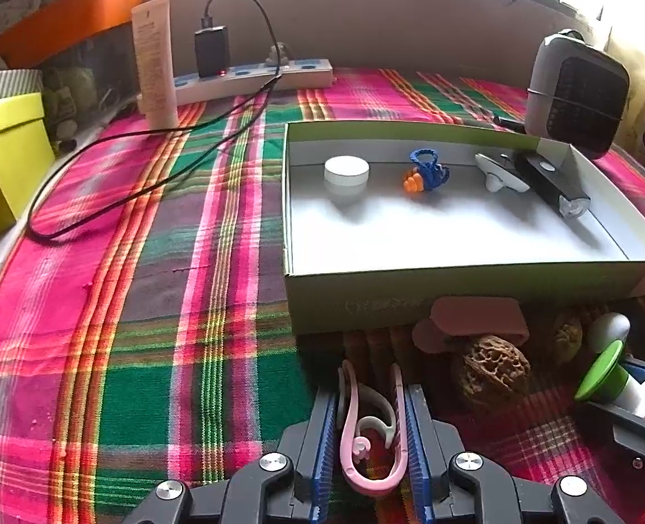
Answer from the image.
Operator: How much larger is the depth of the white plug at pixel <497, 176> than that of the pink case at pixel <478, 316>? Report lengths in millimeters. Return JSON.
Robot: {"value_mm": 87}
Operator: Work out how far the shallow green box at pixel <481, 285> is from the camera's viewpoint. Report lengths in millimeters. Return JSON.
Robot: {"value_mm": 127}
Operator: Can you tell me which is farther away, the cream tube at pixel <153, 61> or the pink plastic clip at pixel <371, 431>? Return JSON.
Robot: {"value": "cream tube"}
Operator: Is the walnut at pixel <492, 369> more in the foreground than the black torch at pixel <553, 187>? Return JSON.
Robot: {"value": true}
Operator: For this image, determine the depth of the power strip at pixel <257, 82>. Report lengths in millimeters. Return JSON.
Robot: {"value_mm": 379}
